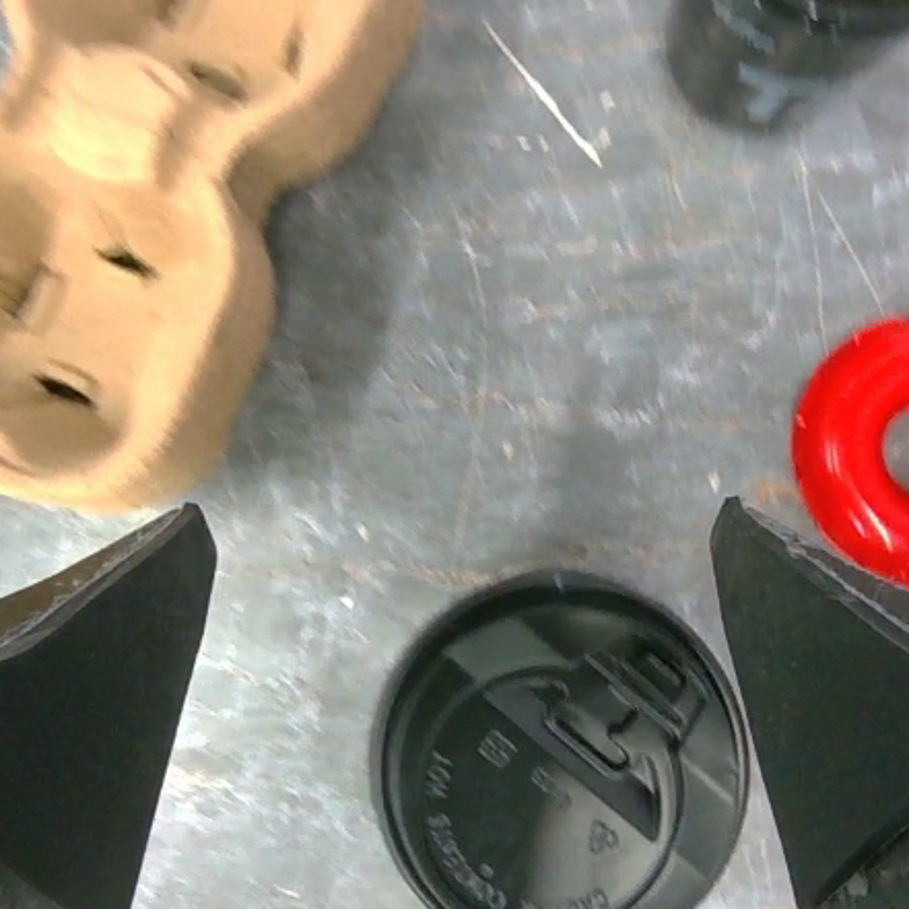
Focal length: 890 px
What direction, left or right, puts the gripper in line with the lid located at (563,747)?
Right for the lid located at (563,747).

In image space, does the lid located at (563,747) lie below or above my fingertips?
The lid located at (563,747) appears below the fingertips in the image.

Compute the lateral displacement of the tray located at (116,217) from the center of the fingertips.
From here, 10.4 centimeters to the left.

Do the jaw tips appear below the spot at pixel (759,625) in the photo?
No.

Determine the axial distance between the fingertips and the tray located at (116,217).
The tray located at (116,217): 13.4 centimeters.

